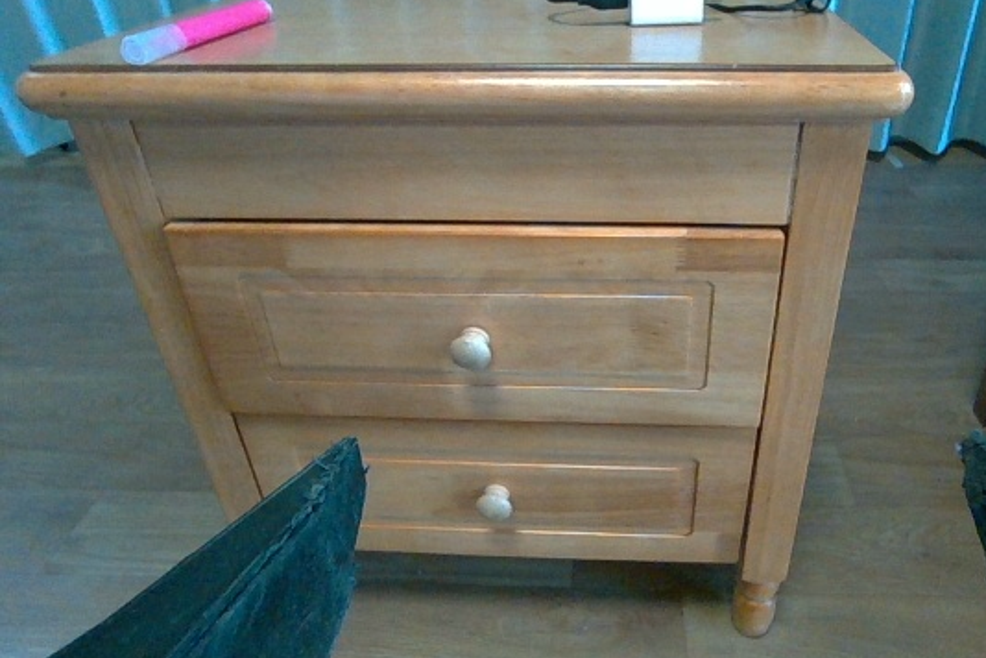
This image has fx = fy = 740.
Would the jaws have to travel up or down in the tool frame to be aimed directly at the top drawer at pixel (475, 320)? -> down
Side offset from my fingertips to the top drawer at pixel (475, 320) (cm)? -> left by 8.2cm
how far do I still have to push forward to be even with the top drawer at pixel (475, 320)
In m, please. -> 0.312m
